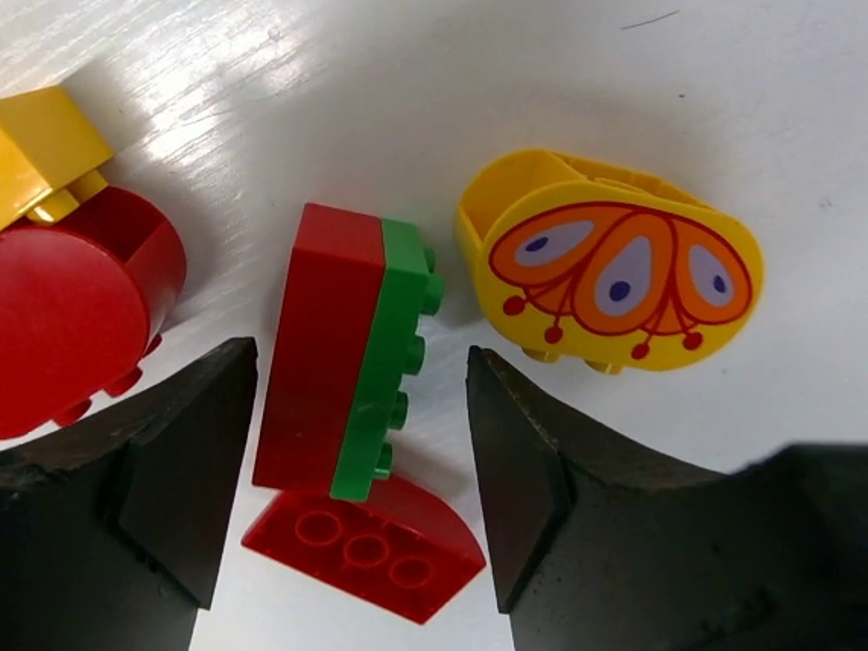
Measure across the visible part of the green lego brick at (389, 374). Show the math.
True size ≈ 6.7 cm
Opposite edges: (366, 499), (417, 228)
Apparent size = √((417 − 366)² + (499 − 228)²) = 276 px
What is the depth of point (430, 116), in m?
0.139
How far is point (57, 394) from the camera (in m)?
0.131
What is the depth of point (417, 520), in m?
0.168
